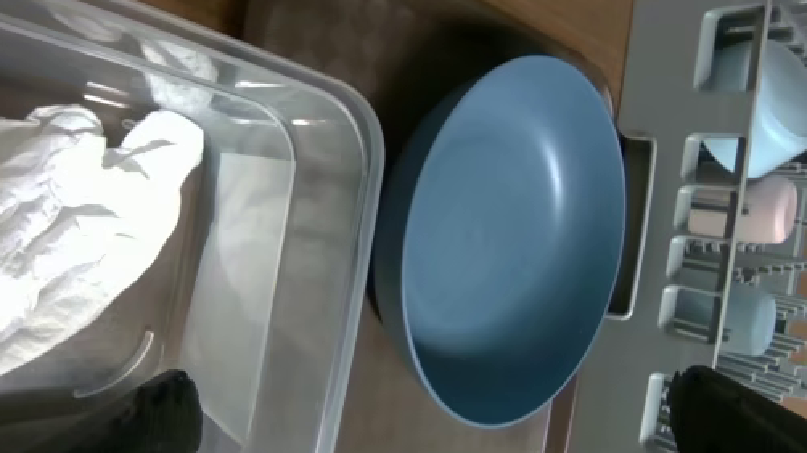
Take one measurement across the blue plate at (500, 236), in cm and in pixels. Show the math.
Actual size ≈ 18.6 cm
Edges: (468, 421), (529, 56)
Apparent size = √((529 − 468)² + (421 − 56)²) = 370 px
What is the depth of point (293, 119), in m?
0.150
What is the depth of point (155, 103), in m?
0.185
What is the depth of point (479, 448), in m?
0.357
